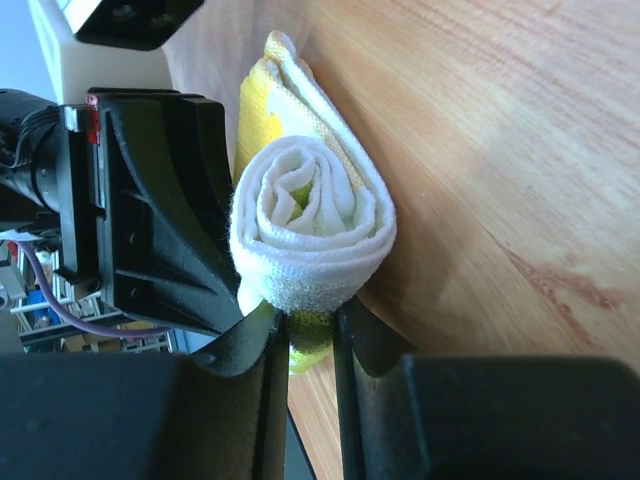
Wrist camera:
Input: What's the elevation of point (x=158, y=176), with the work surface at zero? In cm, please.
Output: 6.0 cm
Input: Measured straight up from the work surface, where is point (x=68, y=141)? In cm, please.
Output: 9.1 cm
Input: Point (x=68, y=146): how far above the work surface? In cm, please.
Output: 9.1 cm
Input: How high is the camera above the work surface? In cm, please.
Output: 7.5 cm
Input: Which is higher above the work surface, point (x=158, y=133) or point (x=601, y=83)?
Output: point (x=158, y=133)
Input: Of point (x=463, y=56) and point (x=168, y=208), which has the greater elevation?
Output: point (x=168, y=208)
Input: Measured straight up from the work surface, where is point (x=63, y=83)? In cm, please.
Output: 8.9 cm
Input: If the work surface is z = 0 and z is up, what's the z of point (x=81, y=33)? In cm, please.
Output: 7.9 cm
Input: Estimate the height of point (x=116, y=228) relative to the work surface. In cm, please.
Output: 7.9 cm
